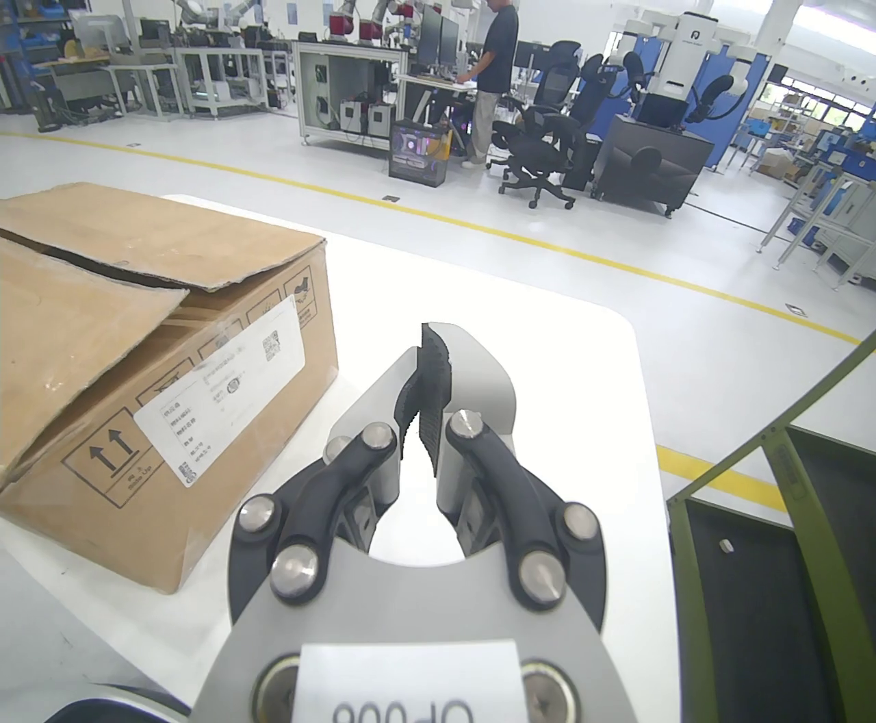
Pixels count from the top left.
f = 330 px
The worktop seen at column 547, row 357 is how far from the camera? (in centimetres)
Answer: Roughly 44.9 centimetres
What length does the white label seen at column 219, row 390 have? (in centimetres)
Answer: Roughly 12.4 centimetres
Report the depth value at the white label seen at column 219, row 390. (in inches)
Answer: Roughly 8.2 inches
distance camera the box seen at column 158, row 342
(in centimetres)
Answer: Roughly 17.3 centimetres
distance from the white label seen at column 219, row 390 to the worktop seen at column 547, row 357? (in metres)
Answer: Roughly 0.386 metres
